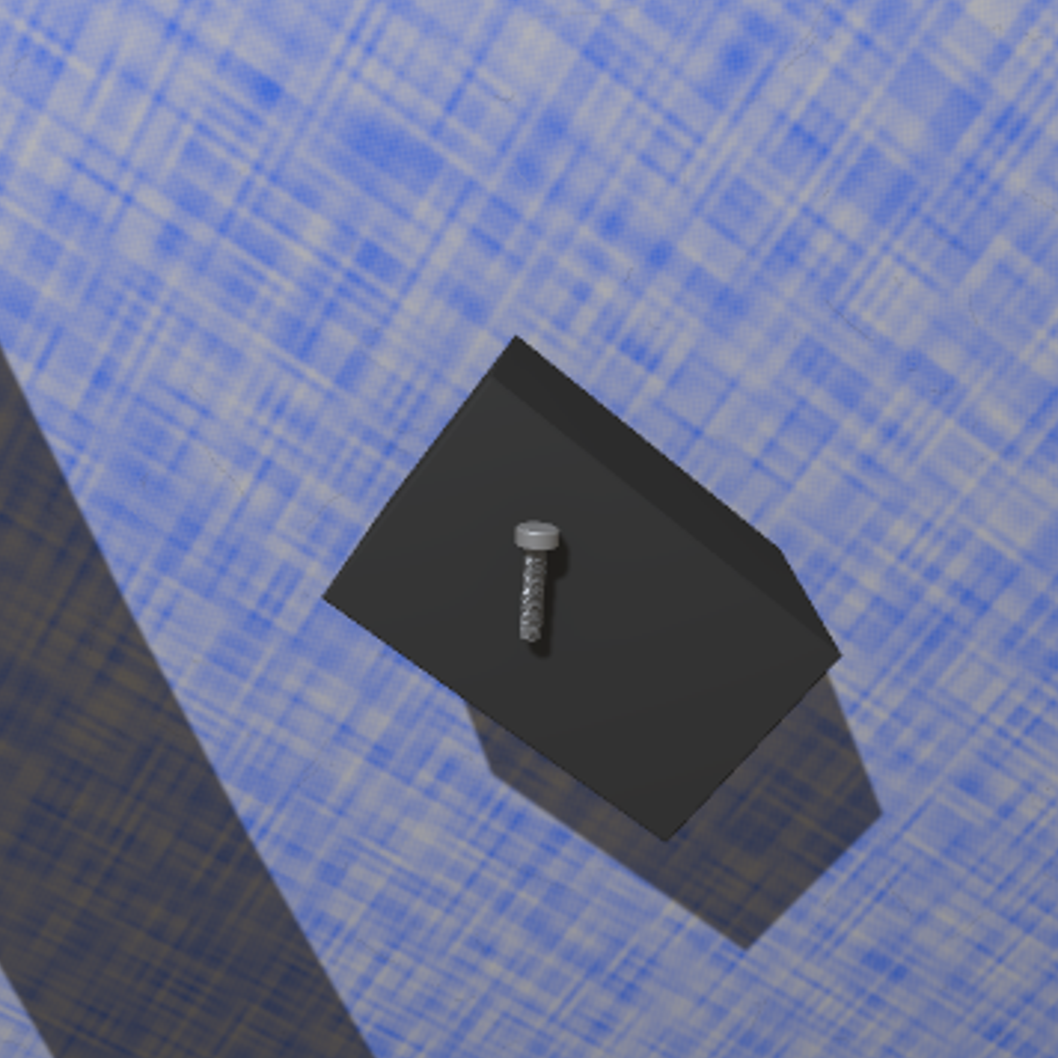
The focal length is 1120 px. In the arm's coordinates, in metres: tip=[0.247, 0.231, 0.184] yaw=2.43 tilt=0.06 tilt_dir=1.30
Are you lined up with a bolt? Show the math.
Bolt: pixel (533, 572)
Spot straight below the gripper: (557, 545)
Error right in the picture ≈ -0.006 m
Error up in the picture ≈ -0.005 m
Picture right, in the arm's axes = (cos(yaw), sin(yaw)) = (cos(2.43), sin(2.43)) = (-0.757, 0.653)
Picture up, in the arm's axes = (-sin(yaw), cos(yaw)) = (-0.653, -0.757)
Move = error right × picture right + error up × picture up = -0.006 × (-0.757, 0.653) + (-0.005) × (-0.653, -0.757) = (0.008, 0.000) m
Target = tip + move = (0.247, 0.231) + (0.008, 0.000) = (0.255, 0.231) m
Length of the move = √(0.008² + 0.000²) = 0.008 m
Lined up (within 0.02 m)? 0.008 < 0.02, so yes
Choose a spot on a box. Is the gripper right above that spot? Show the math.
Box: pixel (619, 595)
Spot straight below the gripper: (557, 545)
Error right in the picture ≈ 0.013 m
Error up in the picture ≈ -0.014 m
Picture right, in the arm's axes = (cos(yaw), sin(yaw)) = (cos(2.43), sin(2.43)) = (-0.757, 0.653)
Picture up, in the arm's axes = (-sin(yaw), cos(yaw)) = (-0.653, -0.757)
Move = error right × picture right + error up × picture up = 0.013 × (-0.757, 0.653) + (-0.014) × (-0.653, -0.757) = (-0.001, 0.019) m
Target = tip + move = (0.247, 0.231) + (-0.001, 0.019) = (0.246, 0.250) m
Length of the move = √((-0.001)² + 0.019²) = 0.019 m
Lined up (within 0.02 m)? 0.019 < 0.02, so yes
